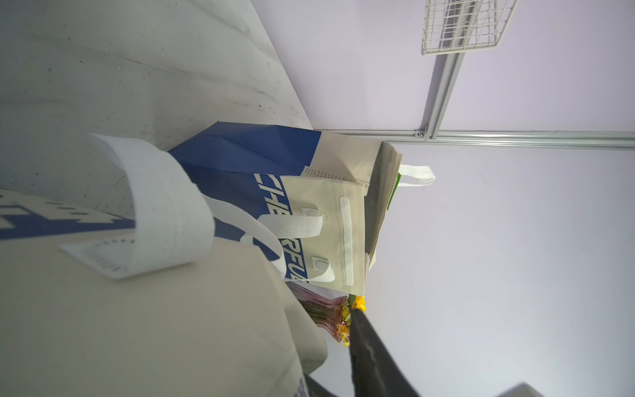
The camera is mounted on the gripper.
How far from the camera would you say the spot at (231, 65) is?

40.1 centimeters.

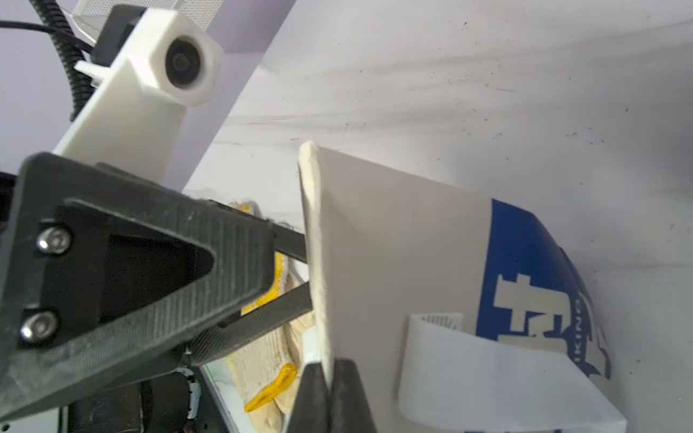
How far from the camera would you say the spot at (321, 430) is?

7.5 centimeters.

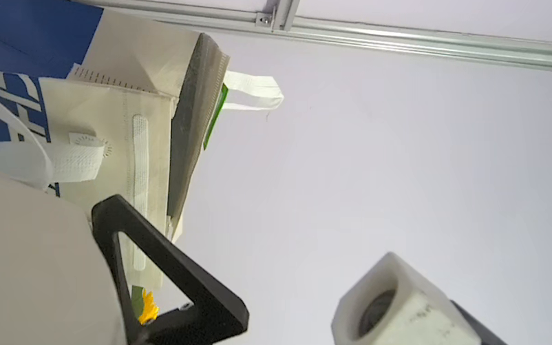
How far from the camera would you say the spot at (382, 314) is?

15.7 centimeters.

